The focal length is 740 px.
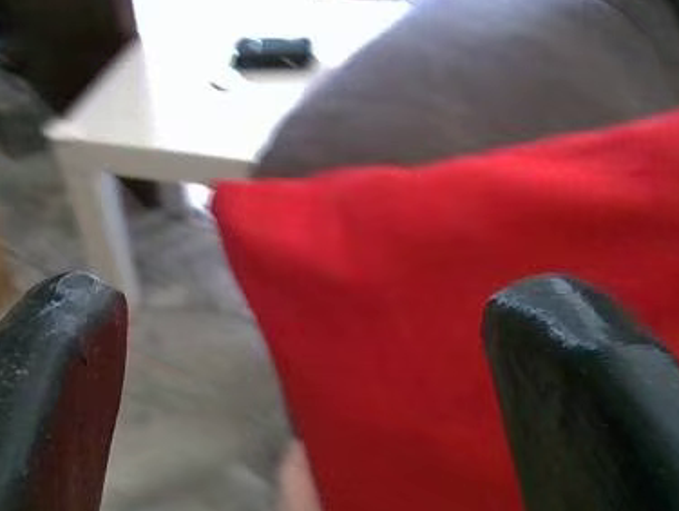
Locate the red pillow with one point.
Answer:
(538, 247)

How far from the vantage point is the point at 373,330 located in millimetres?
312

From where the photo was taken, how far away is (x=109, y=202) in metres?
0.942

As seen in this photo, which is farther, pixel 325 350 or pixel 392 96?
pixel 392 96

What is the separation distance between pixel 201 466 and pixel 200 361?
170 millimetres

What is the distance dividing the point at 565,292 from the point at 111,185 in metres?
0.904

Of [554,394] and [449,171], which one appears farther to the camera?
[449,171]

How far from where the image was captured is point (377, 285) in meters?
0.309

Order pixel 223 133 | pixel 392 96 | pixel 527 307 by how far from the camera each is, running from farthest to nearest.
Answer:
pixel 223 133 > pixel 392 96 > pixel 527 307

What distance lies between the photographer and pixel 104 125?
886 millimetres

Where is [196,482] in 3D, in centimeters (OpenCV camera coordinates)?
(-18.0, 28.5, 90.1)

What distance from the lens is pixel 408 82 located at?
538 millimetres

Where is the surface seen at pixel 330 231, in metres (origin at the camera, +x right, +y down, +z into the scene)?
(-0.005, -0.010, 0.322)

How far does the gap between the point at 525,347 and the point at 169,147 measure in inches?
31.63

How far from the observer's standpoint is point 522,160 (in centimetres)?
30.3

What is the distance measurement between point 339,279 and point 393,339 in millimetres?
33

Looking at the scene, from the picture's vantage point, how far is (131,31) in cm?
108.6

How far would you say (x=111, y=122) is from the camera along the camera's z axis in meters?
0.893
